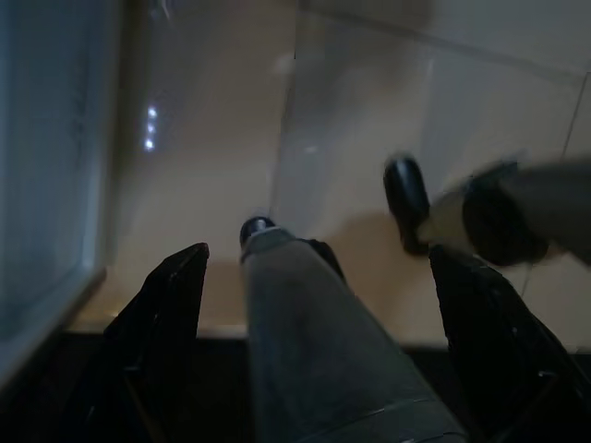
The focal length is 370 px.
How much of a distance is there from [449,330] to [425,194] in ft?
1.842

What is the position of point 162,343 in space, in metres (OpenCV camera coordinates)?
(-0.028, 0.026, 0.078)

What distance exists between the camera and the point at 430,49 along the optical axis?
2.023 ft

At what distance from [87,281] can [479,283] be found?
1.694 feet

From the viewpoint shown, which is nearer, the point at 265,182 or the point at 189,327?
the point at 189,327

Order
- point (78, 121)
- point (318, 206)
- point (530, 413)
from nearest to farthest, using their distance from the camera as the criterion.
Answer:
point (530, 413) → point (78, 121) → point (318, 206)

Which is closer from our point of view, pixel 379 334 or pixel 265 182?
pixel 379 334

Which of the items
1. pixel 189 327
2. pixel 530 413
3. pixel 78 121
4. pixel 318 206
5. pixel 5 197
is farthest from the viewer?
pixel 318 206

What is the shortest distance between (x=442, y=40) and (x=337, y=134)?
0.786 feet

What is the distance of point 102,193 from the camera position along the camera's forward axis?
0.497 metres

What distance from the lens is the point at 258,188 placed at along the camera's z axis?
1.996 ft

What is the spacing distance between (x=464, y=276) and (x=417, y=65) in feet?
2.028

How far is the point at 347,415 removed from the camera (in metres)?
0.104

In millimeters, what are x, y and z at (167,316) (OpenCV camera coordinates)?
(-28, 21, 81)

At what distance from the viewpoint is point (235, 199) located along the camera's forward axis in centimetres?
60.4

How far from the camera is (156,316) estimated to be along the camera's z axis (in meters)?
0.076

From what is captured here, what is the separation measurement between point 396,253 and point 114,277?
0.484 metres

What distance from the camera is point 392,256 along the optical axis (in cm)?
68.3

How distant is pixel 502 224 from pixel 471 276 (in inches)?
10.34

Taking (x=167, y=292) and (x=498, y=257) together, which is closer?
(x=167, y=292)

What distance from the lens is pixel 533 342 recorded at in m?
0.071

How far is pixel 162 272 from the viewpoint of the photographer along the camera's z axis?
8.8 centimetres

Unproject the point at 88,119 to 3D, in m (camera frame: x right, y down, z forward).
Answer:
(-0.248, -0.123, 0.438)
